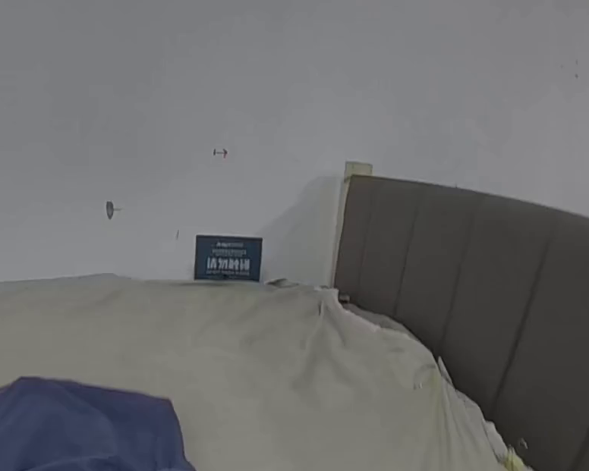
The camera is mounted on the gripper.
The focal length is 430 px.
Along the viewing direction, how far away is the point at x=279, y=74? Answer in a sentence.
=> Measured from the camera, the point at x=279, y=74 is 110.8 cm away.
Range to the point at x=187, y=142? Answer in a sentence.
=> From the viewpoint of this photo, the point at x=187, y=142 is 105.4 cm away.
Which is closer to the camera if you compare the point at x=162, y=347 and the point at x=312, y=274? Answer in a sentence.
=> The point at x=162, y=347 and the point at x=312, y=274 differ in depth, and the closer of them is the point at x=162, y=347.
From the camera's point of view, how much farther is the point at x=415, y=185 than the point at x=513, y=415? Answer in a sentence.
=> The point at x=415, y=185 sits deeper in the scene than the point at x=513, y=415, by 33.5 cm.
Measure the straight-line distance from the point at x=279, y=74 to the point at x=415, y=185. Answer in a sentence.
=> A string stretched from the point at x=279, y=74 to the point at x=415, y=185 would measure 48.5 cm.
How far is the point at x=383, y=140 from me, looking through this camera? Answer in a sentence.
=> The point at x=383, y=140 is at a depth of 123.6 cm.
